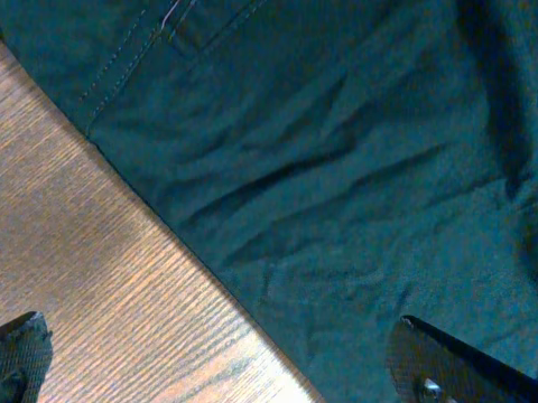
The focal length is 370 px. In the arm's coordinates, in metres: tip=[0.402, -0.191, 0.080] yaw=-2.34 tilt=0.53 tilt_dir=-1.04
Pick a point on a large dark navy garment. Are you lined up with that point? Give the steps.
Large dark navy garment: at (340, 136)
Spot straight below the gripper: (191, 283)
Offset right in the picture: about 0.083 m
Offset up in the picture: about 0.081 m
Picture right, in the arm's axes = (cos(yaw), sin(yaw)) = (cos(-2.34), sin(-2.34)) = (-0.696, -0.718)
Picture up, in the arm's axes = (-sin(yaw), cos(yaw)) = (0.718, -0.696)
Move = offset right * picture right + offset up * picture up = 0.083 * (-0.696, -0.718) + 0.081 * (0.718, -0.696) = (0.000, -0.116) m
Goal = tip + move = (0.402, -0.191) + (0.000, -0.116) = (0.402, -0.307) m
Distance to move = sqrt(0.000^2 + (-0.116)^2) = 0.116 m
Lined up (within 0.02 m)? 0.116 >= 0.02, so no
